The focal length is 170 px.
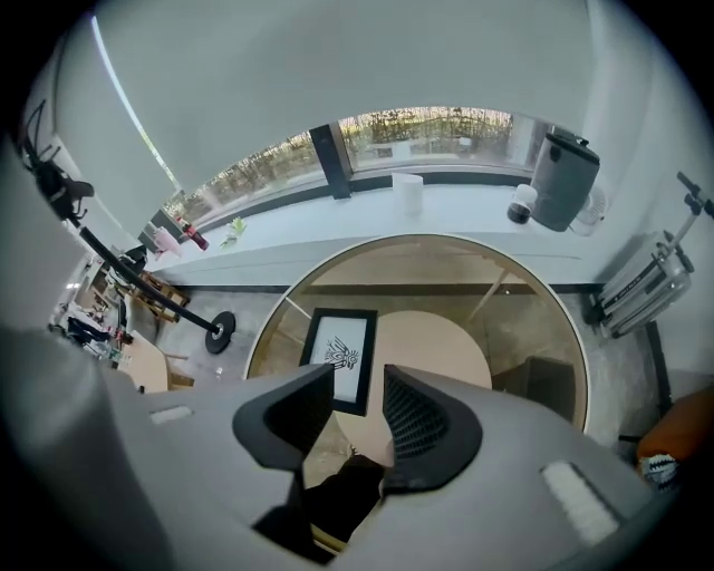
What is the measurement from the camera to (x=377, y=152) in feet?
2.059

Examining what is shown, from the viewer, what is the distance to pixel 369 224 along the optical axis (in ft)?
1.754

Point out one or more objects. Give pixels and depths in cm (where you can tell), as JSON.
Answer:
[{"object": "grey machine", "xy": [565, 162]}, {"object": "white cup", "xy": [407, 187], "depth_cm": 44.9}]

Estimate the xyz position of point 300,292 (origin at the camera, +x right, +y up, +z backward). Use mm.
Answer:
(-128, -20, -356)

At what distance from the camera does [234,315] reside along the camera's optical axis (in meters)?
0.937

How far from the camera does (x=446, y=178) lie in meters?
0.571

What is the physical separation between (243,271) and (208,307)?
2.304 feet

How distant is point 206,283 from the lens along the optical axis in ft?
3.307

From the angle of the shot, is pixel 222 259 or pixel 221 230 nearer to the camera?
pixel 222 259

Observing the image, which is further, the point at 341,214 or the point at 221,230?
the point at 221,230

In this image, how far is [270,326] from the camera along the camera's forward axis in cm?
31.2

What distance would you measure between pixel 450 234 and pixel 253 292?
3.715ft

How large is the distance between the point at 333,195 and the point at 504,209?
67.5cm

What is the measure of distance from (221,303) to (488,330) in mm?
1635

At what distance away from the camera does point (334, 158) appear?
0.550m

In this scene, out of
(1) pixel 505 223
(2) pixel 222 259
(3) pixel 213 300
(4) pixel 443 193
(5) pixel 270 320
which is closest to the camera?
(5) pixel 270 320

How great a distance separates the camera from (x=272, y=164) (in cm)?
69.6

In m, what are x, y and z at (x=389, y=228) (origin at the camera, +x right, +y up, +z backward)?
(0.096, 0.174, -0.504)
